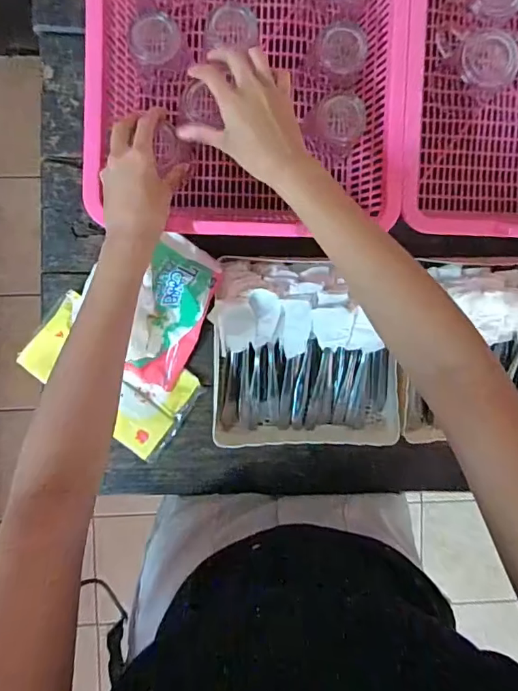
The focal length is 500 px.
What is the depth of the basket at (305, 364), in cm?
56.2
